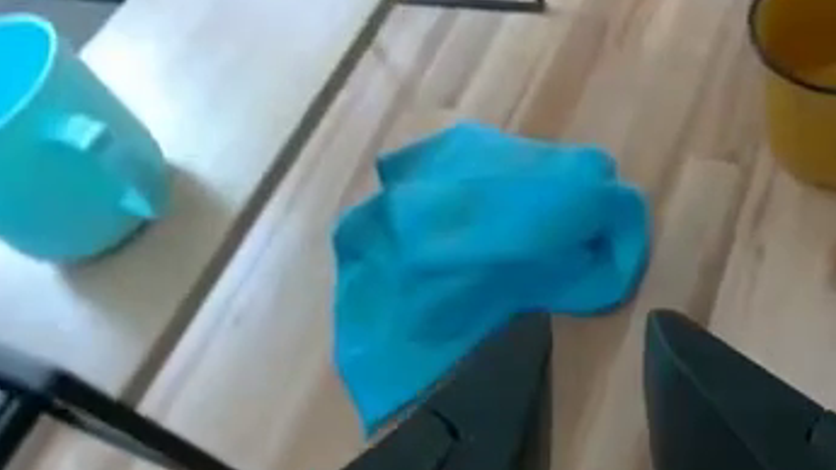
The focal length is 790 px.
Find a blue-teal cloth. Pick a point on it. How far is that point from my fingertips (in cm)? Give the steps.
Where the fingertips would meet: at (611, 350), depth: about 11.0 cm
Blue-teal cloth: at (497, 231), depth: about 45.3 cm
Ahead = object depth - fingertip depth = 45.3 - 11.0 = 34.3 cm
Right of the fingertips: about -3.4 cm
Down from the fingertips: about -0.8 cm
Total distance = sqrt(ahead^2 + right^2 + down^2) = sqrt(34.3^2 + (-3.4)^2 + (-0.8)^2) = 34.5 cm
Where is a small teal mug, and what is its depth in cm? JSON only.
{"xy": [13, 136], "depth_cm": 30.9}
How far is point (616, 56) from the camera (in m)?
0.578
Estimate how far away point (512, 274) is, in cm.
45.4
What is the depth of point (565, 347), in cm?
45.9
